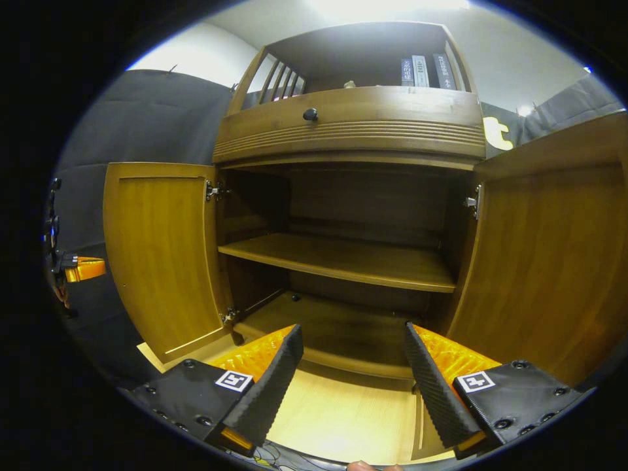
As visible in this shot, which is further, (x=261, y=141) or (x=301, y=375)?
(x=301, y=375)

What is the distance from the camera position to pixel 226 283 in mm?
542

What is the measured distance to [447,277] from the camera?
31.8 cm

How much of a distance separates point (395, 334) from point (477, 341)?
42.4 cm

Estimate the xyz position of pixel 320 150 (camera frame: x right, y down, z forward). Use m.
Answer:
(0.005, -0.159, 0.323)

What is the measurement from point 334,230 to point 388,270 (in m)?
0.368

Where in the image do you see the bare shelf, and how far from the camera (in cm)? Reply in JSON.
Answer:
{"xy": [341, 258], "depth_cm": 45.2}

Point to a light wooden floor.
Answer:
[341,413]

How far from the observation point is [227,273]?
21.44 inches

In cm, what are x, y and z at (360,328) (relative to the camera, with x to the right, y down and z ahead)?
(13.4, 32.8, 58.3)

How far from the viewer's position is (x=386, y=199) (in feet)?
2.068

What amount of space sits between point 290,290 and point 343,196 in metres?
0.481

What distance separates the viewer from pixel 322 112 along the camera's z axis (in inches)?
12.21

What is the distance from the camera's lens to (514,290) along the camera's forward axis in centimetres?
11.5

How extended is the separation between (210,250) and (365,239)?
470mm

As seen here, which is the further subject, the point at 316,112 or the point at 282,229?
the point at 282,229

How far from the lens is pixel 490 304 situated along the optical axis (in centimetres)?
15.5

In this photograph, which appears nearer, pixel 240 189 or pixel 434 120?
pixel 434 120

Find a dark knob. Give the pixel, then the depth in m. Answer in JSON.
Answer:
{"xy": [310, 114], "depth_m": 0.300}

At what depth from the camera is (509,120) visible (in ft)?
1.934
